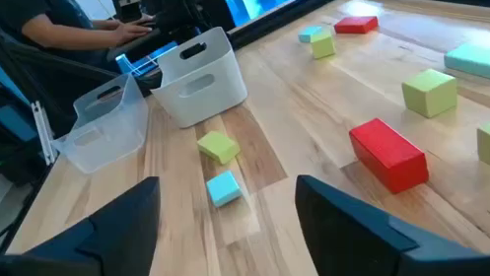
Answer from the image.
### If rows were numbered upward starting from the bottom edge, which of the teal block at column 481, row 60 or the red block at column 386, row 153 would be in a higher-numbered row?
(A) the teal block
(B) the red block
(A) the teal block

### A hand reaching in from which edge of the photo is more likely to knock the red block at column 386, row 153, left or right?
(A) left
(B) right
(B) right

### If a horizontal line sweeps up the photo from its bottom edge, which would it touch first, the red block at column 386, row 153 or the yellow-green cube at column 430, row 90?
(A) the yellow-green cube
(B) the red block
(B) the red block

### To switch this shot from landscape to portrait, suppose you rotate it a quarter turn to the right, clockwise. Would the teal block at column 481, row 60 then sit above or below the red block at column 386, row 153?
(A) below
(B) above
(A) below

